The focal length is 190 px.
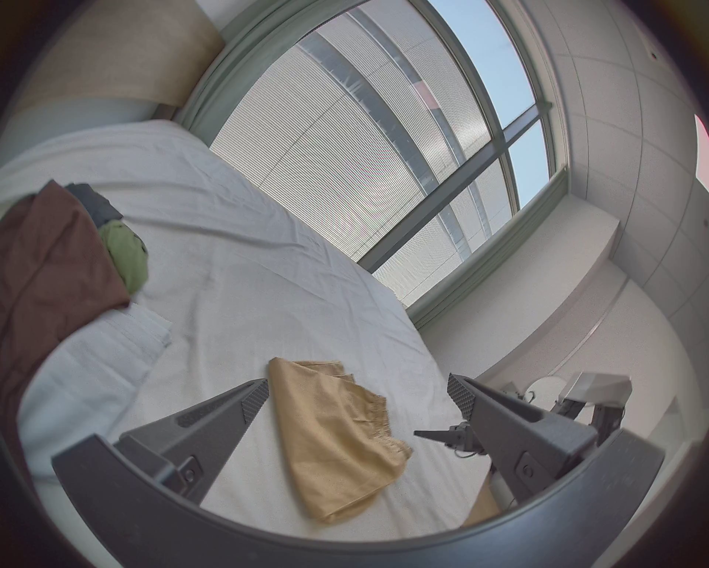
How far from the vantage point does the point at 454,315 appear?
194.4 centimetres

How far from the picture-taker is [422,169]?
124.7 centimetres

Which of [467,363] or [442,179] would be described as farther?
[467,363]

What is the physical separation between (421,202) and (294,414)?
5.150ft

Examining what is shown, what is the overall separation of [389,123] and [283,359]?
138.1 cm

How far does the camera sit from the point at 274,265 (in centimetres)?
53.5

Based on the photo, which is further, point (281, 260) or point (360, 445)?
point (281, 260)

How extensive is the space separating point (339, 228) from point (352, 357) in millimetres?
1033

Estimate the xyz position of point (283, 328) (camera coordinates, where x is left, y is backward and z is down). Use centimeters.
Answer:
(15.5, -39.8, 9.5)

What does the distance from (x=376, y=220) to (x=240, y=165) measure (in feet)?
3.242

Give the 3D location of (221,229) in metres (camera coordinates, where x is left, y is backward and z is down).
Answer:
(0.349, -0.431, -0.144)

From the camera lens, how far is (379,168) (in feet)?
3.811

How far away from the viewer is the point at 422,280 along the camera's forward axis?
1.823 meters

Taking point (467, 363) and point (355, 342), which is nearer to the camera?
point (355, 342)

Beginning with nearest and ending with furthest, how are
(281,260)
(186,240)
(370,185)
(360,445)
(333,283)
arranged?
(360,445) < (186,240) < (281,260) < (333,283) < (370,185)

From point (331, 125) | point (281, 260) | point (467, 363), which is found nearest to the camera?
point (281, 260)

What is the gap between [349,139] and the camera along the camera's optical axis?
99.0 cm

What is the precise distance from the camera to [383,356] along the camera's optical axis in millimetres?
667

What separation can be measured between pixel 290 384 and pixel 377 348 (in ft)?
1.466

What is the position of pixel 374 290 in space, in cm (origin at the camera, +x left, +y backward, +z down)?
(-12.9, -121.9, 3.8)

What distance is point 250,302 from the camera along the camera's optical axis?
0.371 meters

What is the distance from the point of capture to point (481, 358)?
163.0 cm

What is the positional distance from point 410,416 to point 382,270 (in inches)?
48.61
